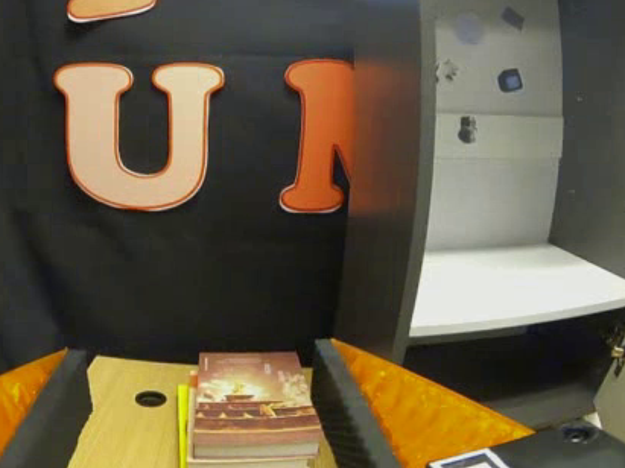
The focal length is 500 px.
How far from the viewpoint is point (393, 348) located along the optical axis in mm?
531

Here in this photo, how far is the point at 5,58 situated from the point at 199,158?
0.50 m

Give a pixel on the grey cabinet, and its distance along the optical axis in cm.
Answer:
(383, 98), 58.4 cm

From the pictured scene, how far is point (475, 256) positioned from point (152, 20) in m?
0.77

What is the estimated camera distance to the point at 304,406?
2.243 ft

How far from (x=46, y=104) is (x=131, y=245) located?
381mm

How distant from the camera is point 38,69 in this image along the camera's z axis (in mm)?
815

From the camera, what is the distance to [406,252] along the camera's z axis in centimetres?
50.8

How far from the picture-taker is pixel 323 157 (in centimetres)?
92.1

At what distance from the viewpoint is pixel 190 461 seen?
1.982 feet

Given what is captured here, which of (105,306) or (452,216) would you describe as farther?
(105,306)

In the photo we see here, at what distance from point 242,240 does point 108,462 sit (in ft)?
1.79

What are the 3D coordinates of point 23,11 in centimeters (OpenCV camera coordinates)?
(-58.8, -51.1, 77.1)

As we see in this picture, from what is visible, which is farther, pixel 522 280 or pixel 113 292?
pixel 113 292

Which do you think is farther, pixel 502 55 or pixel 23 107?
pixel 23 107

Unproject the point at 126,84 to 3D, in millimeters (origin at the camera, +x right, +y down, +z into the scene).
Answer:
(-354, -324, 843)

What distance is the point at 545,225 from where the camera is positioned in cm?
83.7

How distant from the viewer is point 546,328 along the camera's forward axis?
33.31 inches
